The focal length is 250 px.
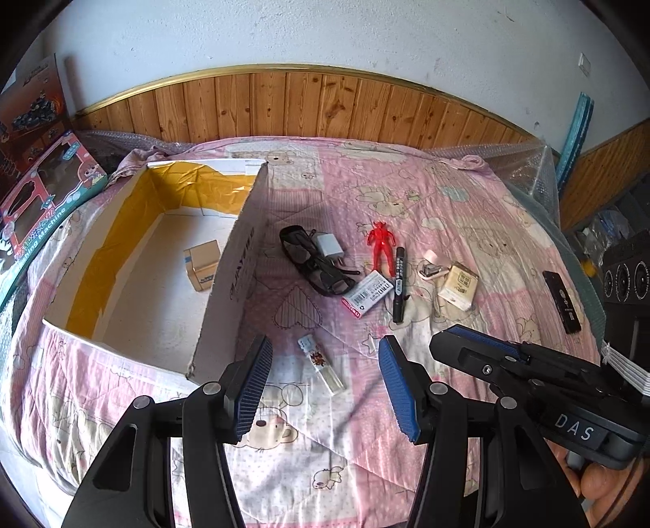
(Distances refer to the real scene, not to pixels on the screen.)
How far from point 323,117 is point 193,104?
363 mm

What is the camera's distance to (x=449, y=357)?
12.7 centimetres

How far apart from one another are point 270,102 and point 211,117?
16.7cm

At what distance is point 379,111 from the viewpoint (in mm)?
573

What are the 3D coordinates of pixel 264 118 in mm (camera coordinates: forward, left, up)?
(562, 162, 422)

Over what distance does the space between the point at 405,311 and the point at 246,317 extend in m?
0.219

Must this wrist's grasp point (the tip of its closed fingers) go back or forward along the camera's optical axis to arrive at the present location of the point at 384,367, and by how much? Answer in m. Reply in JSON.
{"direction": "back", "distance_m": 0.019}

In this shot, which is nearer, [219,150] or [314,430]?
[314,430]

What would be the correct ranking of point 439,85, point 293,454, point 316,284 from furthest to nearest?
1. point 439,85
2. point 316,284
3. point 293,454

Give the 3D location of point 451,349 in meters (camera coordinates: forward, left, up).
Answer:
(0.127, -0.073, -0.043)

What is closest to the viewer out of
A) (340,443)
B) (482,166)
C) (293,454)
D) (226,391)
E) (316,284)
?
(226,391)

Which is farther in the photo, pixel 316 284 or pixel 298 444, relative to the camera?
pixel 316 284

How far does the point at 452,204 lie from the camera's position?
21.27 inches

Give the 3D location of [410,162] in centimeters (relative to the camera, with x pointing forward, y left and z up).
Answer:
(64.7, -24.8, 33.1)

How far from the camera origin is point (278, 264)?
37.1 centimetres

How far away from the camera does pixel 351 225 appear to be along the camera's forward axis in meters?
0.442

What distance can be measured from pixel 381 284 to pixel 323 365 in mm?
142

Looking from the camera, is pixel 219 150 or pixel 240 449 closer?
pixel 240 449

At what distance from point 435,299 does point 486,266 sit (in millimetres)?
176

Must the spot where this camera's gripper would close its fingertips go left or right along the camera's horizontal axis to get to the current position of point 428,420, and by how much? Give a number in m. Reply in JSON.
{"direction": "right", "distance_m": 0.034}

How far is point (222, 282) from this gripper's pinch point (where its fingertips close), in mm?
130

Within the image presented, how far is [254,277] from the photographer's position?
1.159ft

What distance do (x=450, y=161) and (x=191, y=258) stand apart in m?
0.790

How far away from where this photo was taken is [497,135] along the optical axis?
61.0 centimetres

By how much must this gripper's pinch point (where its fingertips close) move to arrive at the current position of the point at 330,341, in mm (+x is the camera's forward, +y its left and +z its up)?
(178, -7, -48)

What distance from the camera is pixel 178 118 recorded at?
0.501 meters

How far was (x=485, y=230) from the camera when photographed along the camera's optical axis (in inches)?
19.68
